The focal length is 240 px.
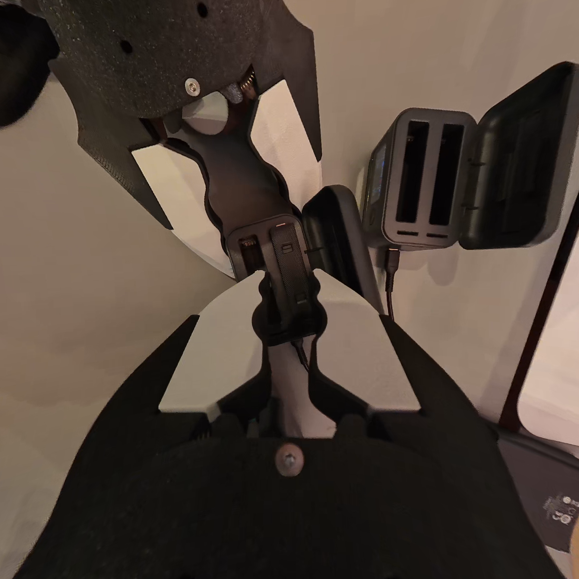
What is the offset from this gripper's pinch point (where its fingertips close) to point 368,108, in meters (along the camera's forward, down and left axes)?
(0.038, -0.127, -0.059)

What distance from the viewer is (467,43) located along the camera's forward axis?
176 millimetres

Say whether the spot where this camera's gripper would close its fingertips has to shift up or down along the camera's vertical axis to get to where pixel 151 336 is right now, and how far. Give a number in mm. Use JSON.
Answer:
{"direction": "down", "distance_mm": 48}

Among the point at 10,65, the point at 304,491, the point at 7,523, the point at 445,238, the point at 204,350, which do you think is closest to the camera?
the point at 304,491

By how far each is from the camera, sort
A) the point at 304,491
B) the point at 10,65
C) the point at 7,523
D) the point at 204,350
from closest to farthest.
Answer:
the point at 304,491 → the point at 204,350 → the point at 10,65 → the point at 7,523

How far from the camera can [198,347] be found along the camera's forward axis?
8.0 centimetres

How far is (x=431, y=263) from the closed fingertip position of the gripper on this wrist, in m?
0.125

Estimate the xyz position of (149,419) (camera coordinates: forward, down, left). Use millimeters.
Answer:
(60, 32, 35)

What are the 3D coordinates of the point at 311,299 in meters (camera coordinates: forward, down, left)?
(0.144, 0.006, -0.013)

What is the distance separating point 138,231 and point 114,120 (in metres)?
0.106

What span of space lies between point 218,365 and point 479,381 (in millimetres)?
230

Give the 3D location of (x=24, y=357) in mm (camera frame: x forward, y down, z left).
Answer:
(205, 57, 224)

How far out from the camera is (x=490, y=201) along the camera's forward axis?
0.450 feet

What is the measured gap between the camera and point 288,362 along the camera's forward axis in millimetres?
205

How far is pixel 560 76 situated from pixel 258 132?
0.130 metres

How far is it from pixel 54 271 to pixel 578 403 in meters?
0.445

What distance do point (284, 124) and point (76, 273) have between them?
20.0 cm

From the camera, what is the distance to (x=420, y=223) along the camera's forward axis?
0.143 metres

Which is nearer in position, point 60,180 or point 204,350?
point 204,350

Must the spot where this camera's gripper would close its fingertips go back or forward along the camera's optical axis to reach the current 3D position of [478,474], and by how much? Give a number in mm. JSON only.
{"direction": "back", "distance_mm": 93}

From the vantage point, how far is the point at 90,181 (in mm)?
190

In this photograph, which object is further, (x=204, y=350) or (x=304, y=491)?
(x=204, y=350)

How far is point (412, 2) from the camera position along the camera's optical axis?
17.4 centimetres

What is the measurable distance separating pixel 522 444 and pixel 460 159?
21.2 cm

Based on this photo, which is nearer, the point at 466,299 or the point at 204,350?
the point at 204,350

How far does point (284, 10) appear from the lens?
0.311ft

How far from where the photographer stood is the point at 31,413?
211 millimetres
